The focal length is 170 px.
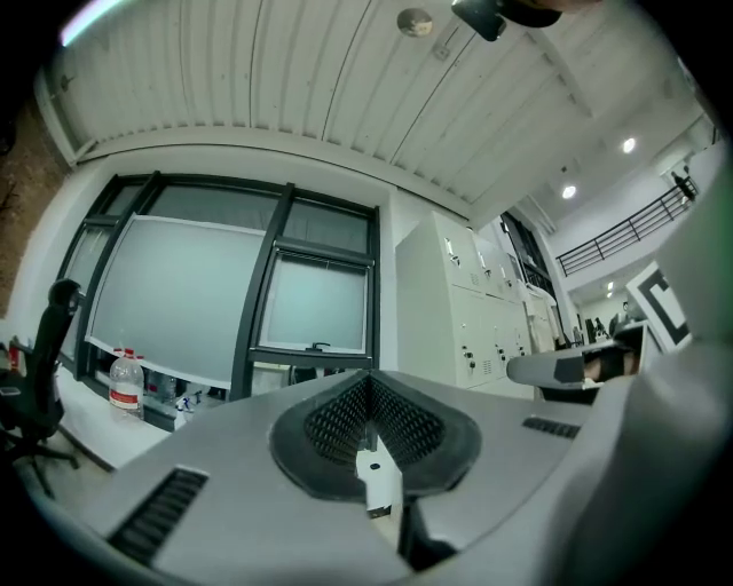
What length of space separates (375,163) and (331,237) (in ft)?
2.908

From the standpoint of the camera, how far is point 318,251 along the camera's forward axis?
1310 millimetres

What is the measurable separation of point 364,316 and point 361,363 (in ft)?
1.196

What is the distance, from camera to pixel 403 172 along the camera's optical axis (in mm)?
1634

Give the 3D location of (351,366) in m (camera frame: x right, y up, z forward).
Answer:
(-0.117, -0.536, 1.146)

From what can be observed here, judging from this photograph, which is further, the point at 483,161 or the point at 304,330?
the point at 483,161

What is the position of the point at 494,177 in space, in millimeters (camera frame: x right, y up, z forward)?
(1523, 1358, 1595)

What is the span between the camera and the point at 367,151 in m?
1.466

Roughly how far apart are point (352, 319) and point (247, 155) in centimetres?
171.8

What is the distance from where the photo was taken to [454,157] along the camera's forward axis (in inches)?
57.79

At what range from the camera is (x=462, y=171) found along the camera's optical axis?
1605mm

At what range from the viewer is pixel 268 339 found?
1.064m

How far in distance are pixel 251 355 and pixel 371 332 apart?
83.2cm

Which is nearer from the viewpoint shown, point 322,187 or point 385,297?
point 385,297

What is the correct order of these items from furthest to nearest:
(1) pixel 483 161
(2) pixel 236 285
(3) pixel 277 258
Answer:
(1) pixel 483 161 > (3) pixel 277 258 > (2) pixel 236 285

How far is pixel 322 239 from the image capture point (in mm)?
1564

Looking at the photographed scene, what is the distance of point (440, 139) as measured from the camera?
4.277 ft

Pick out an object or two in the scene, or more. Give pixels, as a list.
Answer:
- balcony railing [636,224]
